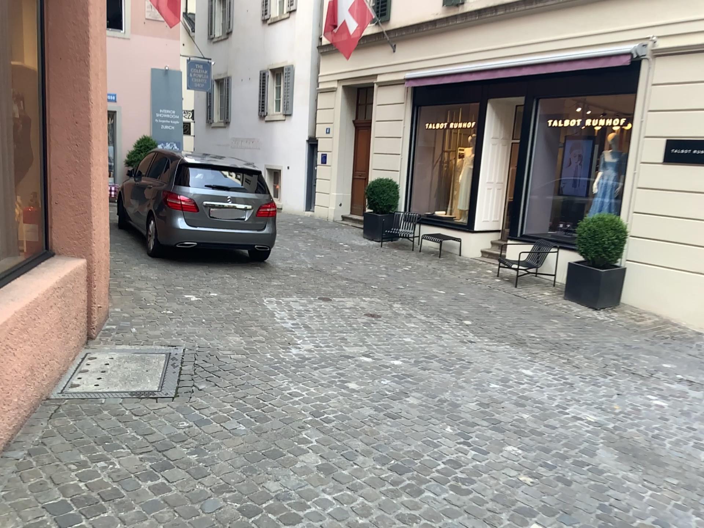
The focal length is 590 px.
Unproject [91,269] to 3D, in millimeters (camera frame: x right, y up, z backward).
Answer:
(-1985, -41, -4574)

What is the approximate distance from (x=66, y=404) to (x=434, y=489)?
2124mm

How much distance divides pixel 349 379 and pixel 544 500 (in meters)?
1.72

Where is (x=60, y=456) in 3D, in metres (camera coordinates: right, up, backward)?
(-1.34, -0.90, -2.76)

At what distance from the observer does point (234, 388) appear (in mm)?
3842

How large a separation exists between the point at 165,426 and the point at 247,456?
561 millimetres

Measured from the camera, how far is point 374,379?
434cm

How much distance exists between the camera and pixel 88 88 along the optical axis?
168 inches

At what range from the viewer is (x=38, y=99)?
167 inches

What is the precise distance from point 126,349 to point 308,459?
2.09m

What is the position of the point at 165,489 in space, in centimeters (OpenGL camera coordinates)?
(-79, -99, -258)

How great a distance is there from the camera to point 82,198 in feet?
14.5

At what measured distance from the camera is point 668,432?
4.14 m

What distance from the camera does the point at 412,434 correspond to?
135 inches

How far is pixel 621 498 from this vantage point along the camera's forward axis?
3.01m

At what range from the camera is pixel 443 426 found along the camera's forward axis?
3.63 metres

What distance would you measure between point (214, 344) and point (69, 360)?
1.11m
